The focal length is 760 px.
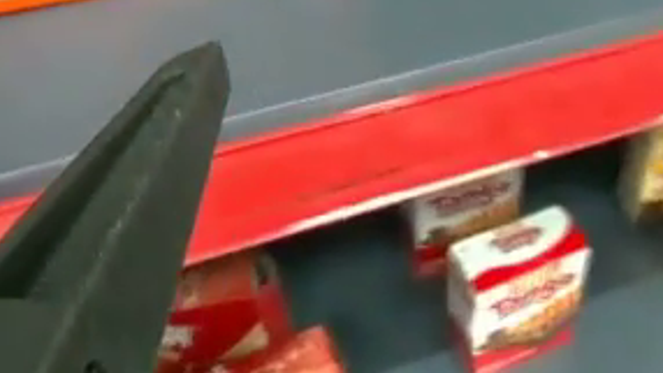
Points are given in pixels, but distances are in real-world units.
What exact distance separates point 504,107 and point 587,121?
0.04 meters

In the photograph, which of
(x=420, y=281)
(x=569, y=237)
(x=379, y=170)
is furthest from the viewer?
(x=420, y=281)

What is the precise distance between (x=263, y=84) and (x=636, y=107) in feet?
0.55

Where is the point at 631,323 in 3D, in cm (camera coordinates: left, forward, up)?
(-28.3, 69.6, -13.1)

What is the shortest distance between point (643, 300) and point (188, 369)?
414mm

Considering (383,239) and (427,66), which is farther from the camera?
(383,239)

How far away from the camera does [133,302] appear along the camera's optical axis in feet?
0.32

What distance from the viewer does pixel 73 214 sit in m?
0.10

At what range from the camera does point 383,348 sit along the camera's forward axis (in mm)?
703

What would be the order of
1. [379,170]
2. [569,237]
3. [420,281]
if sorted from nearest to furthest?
[379,170]
[569,237]
[420,281]

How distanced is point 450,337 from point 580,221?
0.612ft

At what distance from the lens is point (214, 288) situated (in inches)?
24.74

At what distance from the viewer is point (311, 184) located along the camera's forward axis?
307mm

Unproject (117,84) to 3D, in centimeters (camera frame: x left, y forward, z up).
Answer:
(8.5, 32.7, 4.3)

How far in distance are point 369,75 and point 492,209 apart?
423 millimetres

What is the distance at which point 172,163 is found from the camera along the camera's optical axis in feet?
0.35

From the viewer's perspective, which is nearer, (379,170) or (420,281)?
(379,170)

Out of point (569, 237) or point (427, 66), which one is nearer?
point (427, 66)

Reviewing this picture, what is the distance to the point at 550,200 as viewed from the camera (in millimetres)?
776

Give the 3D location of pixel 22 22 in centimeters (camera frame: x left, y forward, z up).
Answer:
(13.5, 36.1, 7.5)

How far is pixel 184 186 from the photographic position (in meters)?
0.11

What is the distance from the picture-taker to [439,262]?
73.5 cm
